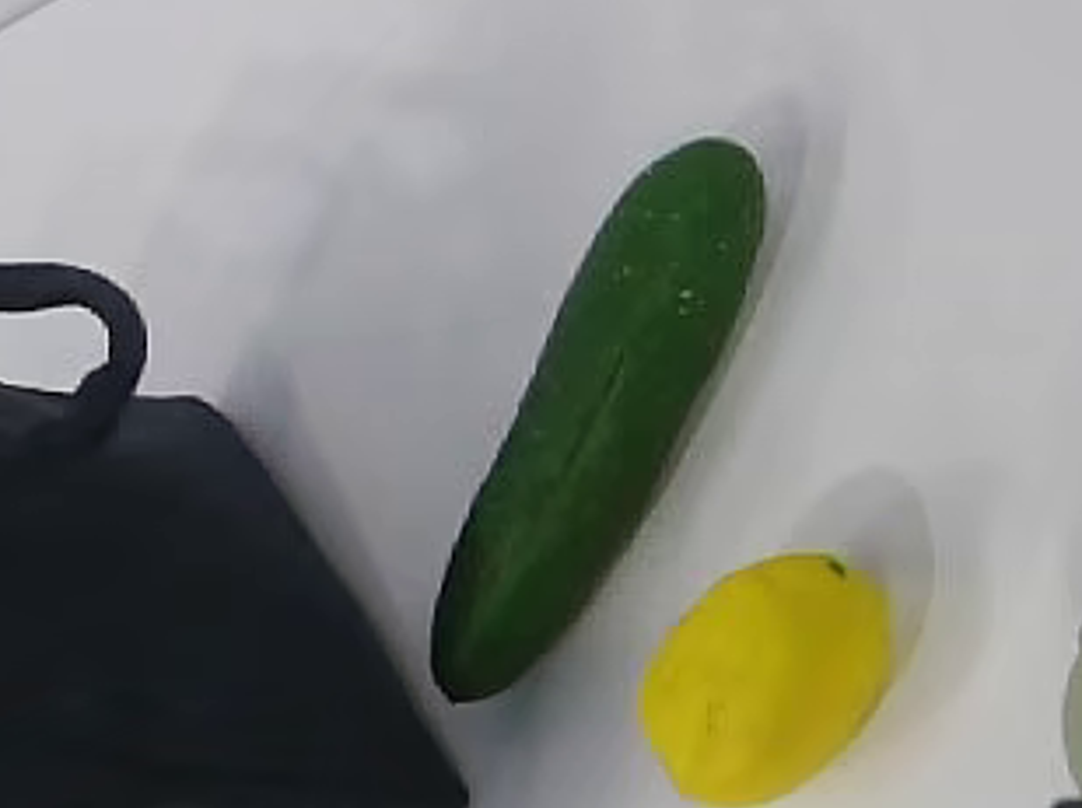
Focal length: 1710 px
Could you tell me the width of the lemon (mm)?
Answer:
About 65 millimeters.
